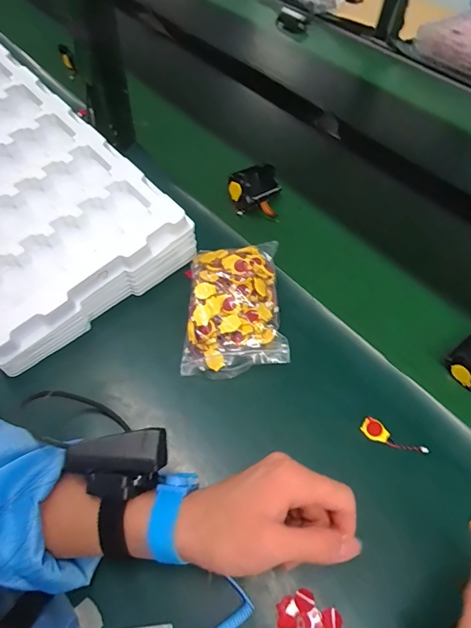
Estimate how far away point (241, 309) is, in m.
0.434
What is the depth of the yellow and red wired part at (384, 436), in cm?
38.8
